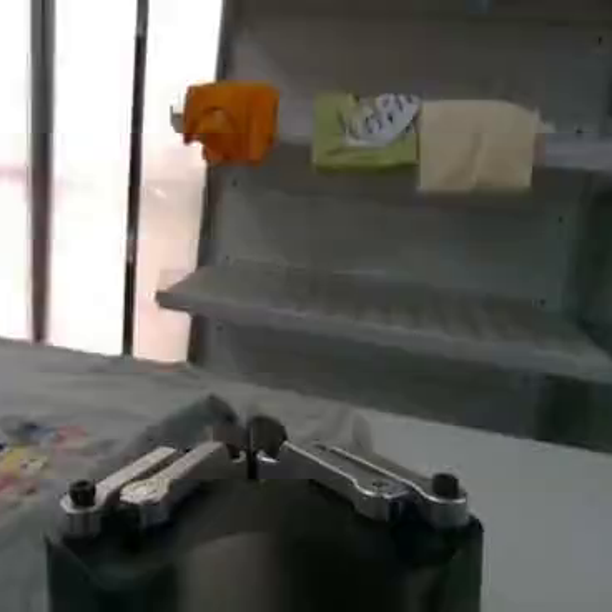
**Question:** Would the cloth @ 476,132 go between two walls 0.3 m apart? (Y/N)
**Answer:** Y

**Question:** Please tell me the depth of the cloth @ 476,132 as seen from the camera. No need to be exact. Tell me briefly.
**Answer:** Estimated at 0.95 m.

